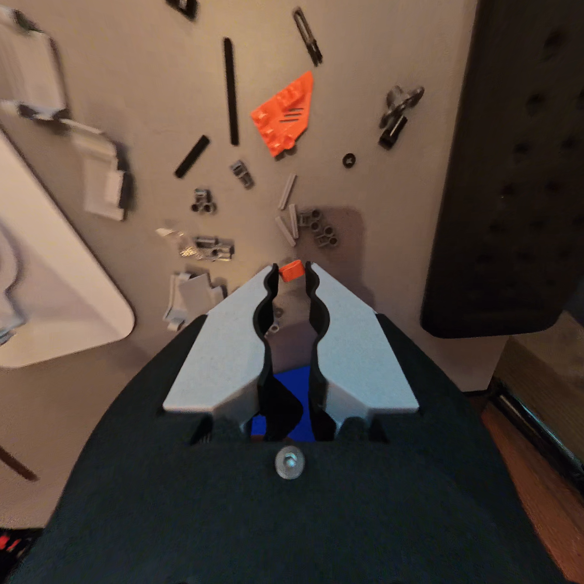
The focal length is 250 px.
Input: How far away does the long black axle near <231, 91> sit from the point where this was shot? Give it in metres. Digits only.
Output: 0.136
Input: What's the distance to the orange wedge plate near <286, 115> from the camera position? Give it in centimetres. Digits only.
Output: 14.2
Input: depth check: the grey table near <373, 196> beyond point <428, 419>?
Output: Yes
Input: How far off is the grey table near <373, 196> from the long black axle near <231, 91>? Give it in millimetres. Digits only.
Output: 104
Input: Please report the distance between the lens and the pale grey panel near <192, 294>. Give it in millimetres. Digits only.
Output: 189
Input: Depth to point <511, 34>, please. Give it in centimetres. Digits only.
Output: 11.5
